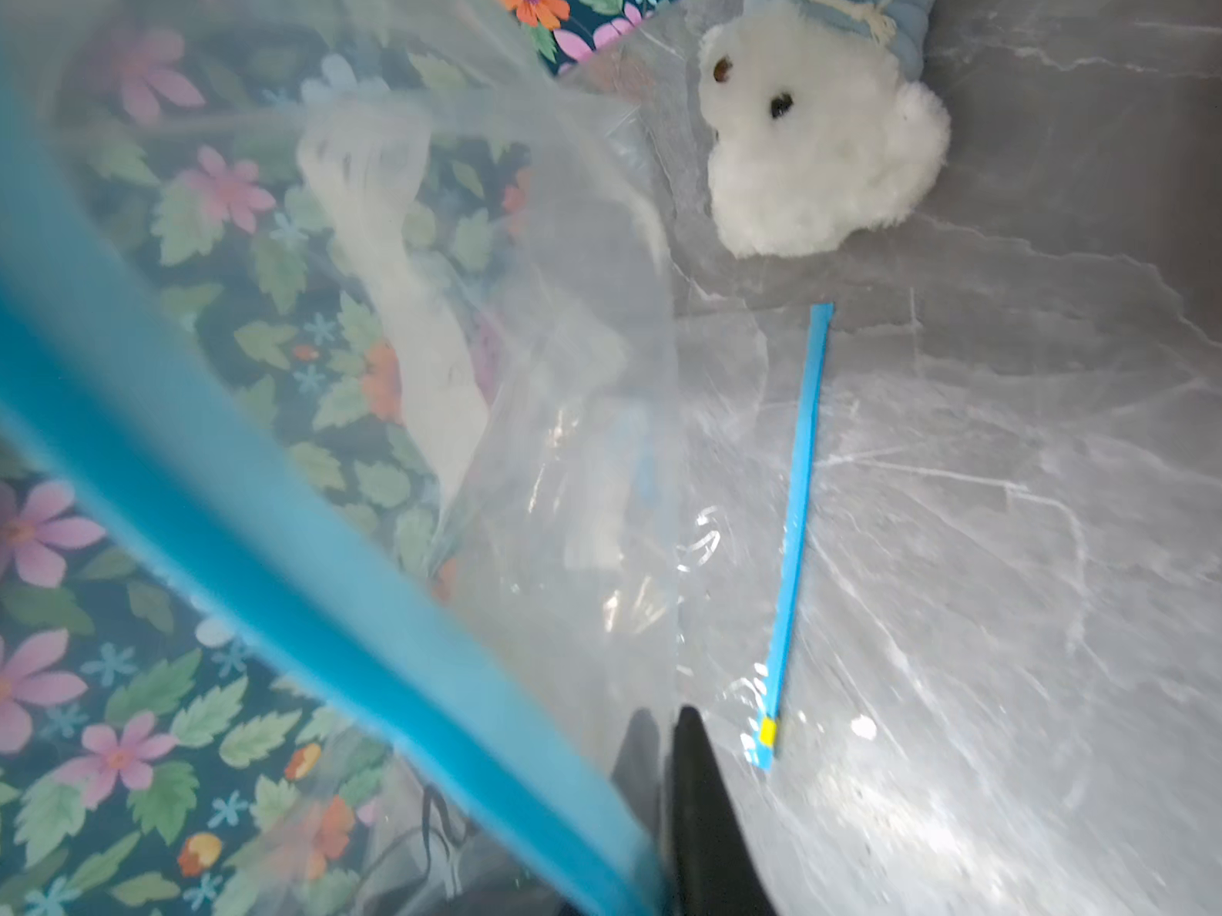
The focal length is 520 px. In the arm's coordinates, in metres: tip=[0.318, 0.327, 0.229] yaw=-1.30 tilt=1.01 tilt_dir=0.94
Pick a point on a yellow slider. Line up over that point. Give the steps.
Yellow slider: pixel (766, 730)
Going straight down, the gripper lands at: (977, 653)
Offset right in the picture ~ -0.118 m
Offset up in the picture ~ -0.050 m
Picture right, in the arm's axes = (cos(yaw), sin(yaw)) = (cos(-1.30), sin(-1.30)) = (0.267, -0.964)
Picture up, in the arm's axes = (-sin(yaw), cos(yaw)) = (0.964, 0.267)
Move = offset right * picture right + offset up * picture up = -0.118 * (0.267, -0.964) + (-0.050) * (0.964, 0.267) = (-0.080, 0.100) m
New position = tip + move = (0.318, 0.327) + (-0.080, 0.100) = (0.238, 0.427) m
Length of the move = sqrt((-0.080)**2 + 0.100**2) = 0.128 m
Lined up before the move (within 0.02 m)? 0.128 >= 0.02, so no
